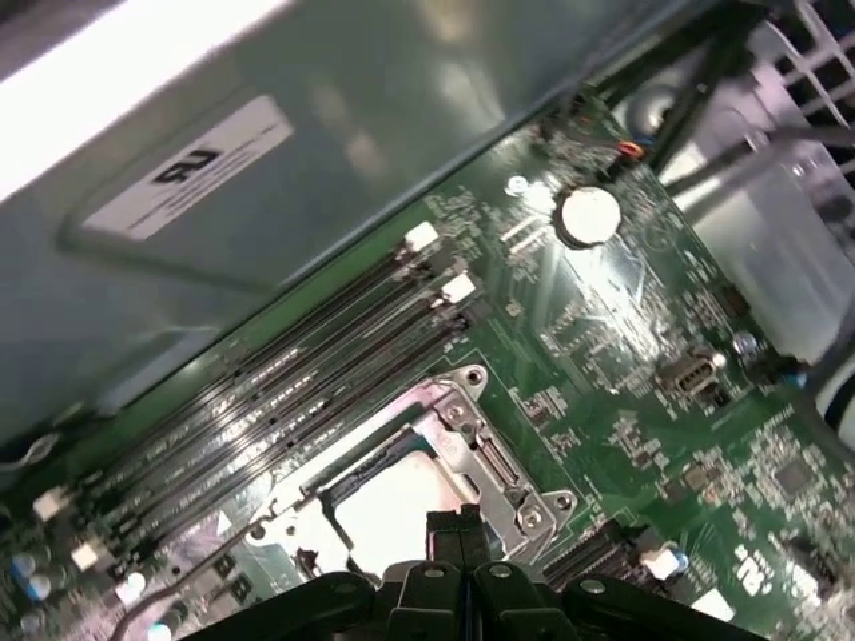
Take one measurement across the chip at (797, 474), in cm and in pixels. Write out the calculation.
Actual size ≈ 1.2 cm
Opposite edges: (781, 487), (807, 467)
Apparent size = √((807 − 781)² + (487 − 467)²) = 33 px
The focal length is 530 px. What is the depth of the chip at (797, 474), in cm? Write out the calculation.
Depth = focal length × actual size ÷ apparent size = 530 × 1.2 ÷ 33 = 19.3 cm
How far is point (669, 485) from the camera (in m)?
0.191
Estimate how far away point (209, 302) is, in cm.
14.4
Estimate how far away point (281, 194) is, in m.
0.107
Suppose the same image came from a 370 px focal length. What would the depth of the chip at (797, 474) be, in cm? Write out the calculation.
Depth = focal length × actual size ÷ apparent size = 370 × 1.2 ÷ 33 = 13.5 cm
